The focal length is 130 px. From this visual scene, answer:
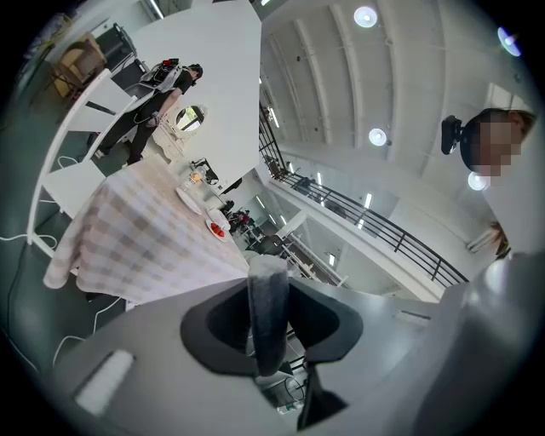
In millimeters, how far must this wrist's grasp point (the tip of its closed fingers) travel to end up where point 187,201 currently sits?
623

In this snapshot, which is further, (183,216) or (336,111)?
(336,111)

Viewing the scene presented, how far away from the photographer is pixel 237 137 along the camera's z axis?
2443mm

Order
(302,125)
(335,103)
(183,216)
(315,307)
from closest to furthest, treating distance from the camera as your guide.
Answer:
(315,307)
(183,216)
(335,103)
(302,125)

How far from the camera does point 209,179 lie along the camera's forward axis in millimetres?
2175

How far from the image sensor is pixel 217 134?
215.6 cm

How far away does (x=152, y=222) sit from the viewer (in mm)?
241

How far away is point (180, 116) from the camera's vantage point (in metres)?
1.64

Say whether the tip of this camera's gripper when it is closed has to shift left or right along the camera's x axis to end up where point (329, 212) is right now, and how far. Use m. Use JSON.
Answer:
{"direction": "right", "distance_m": 1.705}

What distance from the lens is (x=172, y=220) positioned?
1.090 feet

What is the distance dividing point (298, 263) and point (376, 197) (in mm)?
3780

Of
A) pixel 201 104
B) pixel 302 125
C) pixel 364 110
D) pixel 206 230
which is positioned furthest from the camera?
pixel 302 125

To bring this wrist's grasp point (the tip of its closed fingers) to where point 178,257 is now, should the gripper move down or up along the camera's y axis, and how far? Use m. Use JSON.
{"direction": "down", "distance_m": 0.068}

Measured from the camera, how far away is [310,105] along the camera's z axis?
4114 mm

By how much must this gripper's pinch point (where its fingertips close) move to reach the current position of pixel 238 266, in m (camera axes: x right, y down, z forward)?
(-0.158, 0.178, 0.446)

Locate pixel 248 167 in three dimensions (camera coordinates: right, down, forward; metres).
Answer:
(-0.571, -1.183, 2.995)

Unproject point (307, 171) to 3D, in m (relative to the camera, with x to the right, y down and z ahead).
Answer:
(1.653, -2.021, 5.578)

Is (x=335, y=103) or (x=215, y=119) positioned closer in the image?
(x=215, y=119)

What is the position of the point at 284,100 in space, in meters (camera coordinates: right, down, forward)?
(0.600, -5.266, 4.655)

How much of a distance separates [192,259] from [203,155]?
2487 mm

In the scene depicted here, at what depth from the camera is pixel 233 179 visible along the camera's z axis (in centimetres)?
286.4

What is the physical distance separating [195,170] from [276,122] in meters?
6.73

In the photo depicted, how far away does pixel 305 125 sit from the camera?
5.09 meters

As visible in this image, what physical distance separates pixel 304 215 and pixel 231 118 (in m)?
3.14

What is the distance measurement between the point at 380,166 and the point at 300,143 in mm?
3812

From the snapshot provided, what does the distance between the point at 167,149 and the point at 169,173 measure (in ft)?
5.64

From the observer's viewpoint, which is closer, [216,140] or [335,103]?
[216,140]
